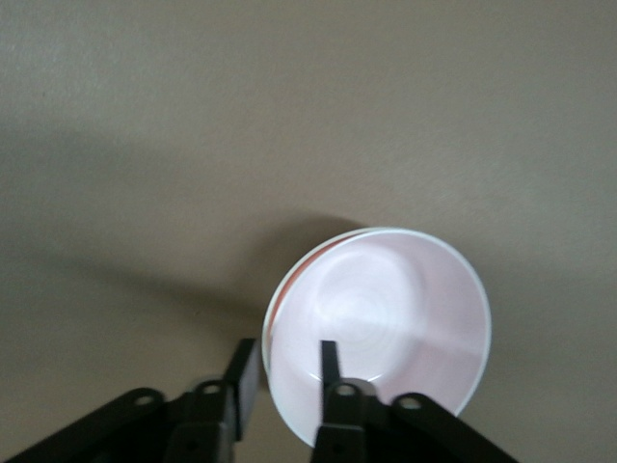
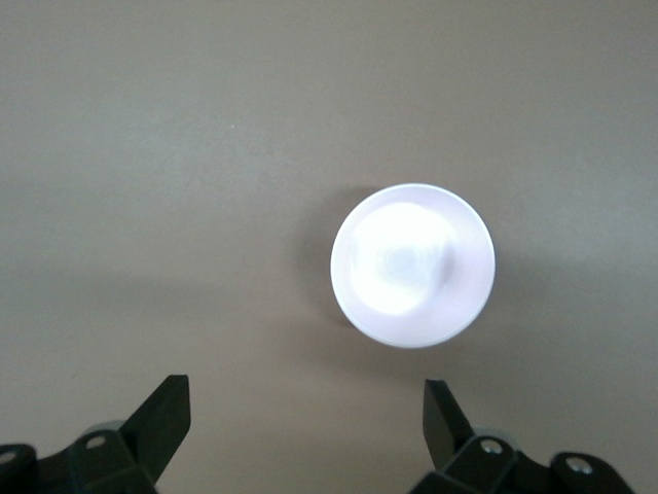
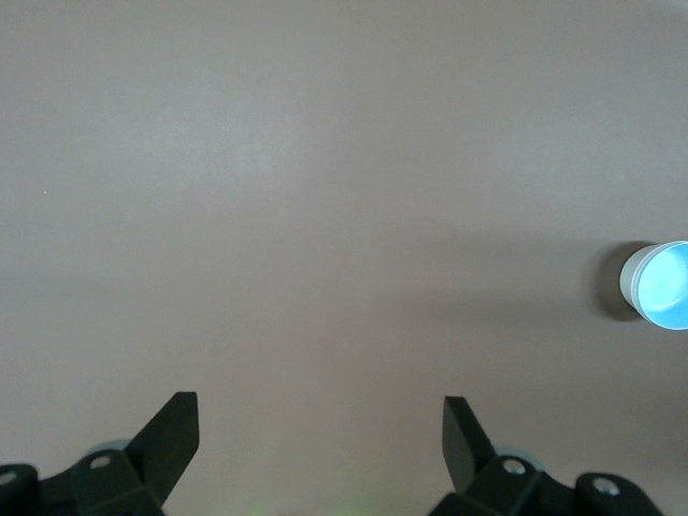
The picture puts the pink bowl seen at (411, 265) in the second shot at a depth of 32.8 centimetres.
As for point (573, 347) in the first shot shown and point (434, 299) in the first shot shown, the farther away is point (573, 347) in the first shot shown.
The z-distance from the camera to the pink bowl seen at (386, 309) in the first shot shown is 21.1 centimetres.
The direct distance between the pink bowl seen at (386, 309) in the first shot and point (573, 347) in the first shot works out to 13.8 centimetres.
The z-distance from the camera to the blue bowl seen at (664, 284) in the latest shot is 57.9 centimetres.
